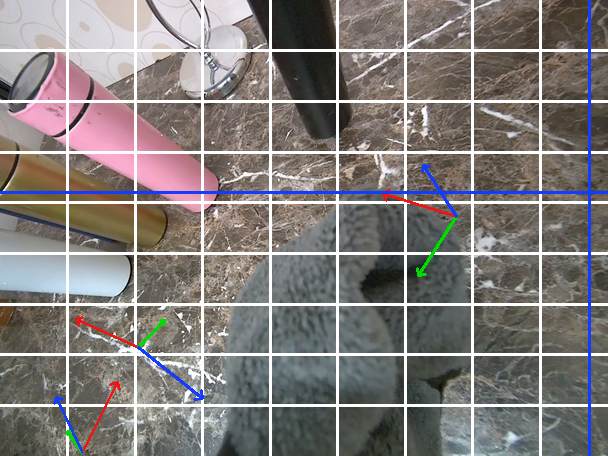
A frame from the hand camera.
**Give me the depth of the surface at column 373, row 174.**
312 millimetres.

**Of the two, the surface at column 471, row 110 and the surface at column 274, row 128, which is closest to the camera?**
The surface at column 471, row 110.

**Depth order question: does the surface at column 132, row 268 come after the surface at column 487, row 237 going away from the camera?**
Yes.

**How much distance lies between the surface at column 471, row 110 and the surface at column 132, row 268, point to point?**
508 millimetres.

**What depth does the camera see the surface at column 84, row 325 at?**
391 millimetres.

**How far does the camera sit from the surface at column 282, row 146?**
364 millimetres.

